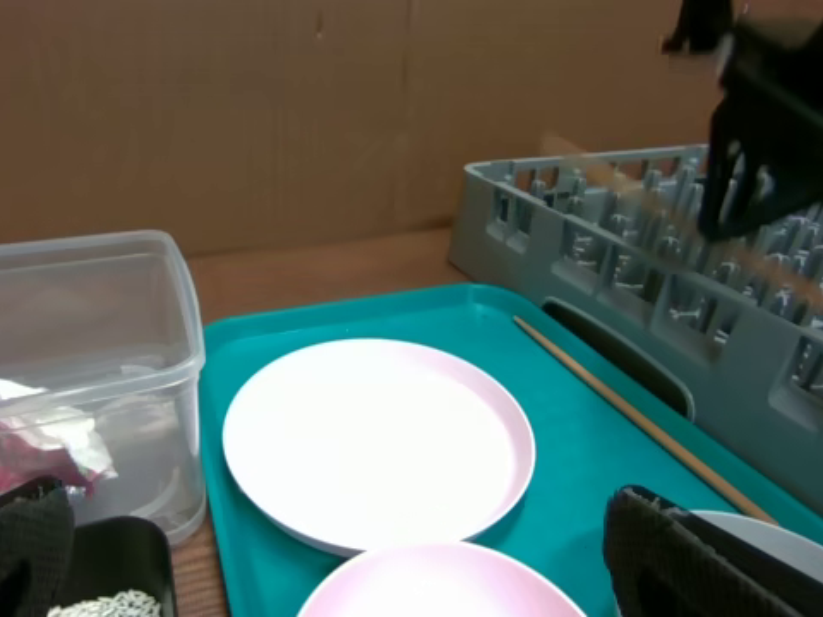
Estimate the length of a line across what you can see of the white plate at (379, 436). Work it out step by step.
True span ≈ 18.4 cm
Opposite edges: (229, 463), (526, 423)
Span in the image = √((526 − 229)² + (463 − 423)²) = 300 px
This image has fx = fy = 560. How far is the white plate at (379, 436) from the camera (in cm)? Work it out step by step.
Distance = focal length × true span ÷ span in the image = 560 × 18.4 ÷ 300 = 34.3 cm
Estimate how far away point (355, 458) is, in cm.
34.1
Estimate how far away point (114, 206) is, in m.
0.556
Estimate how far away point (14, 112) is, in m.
0.491
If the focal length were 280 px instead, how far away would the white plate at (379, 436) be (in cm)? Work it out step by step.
Distance = focal length × true span ÷ span in the image = 280 × 18.4 ÷ 300 = 17.2 cm
